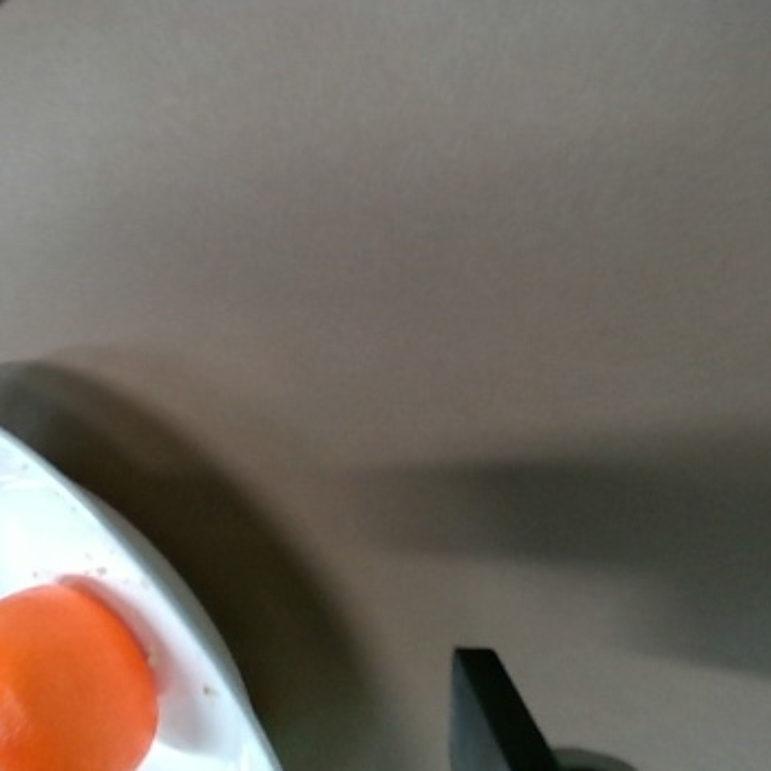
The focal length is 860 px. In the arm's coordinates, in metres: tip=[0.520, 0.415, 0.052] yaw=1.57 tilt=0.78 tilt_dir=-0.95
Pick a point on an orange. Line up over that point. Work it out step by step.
Orange: at (54, 710)
Spot straight below the gripper: (358, 517)
Gap right in the image: about -0.076 m
Gap up in the image: about -0.088 m
Image right, in the arm's axes = (cos(yaw), sin(yaw)) = (cos(1.57), sin(1.57)) = (0.001, 1.000)
Image up, in the arm's axes = (-sin(yaw), cos(yaw)) = (-1.000, 0.001)
Move = gap right * image right + gap up * image up = -0.076 * (0.001, 1.000) + (-0.088) * (-1.000, 0.001) = (0.088, -0.076) m
Target = tip + move = (0.520, 0.415) + (0.088, -0.076) = (0.608, 0.339) m
Length of the move = sqrt(0.088^2 + (-0.076)^2) = 0.116 m
Lined up already (within 0.02 m)? 0.116 >= 0.02, so no
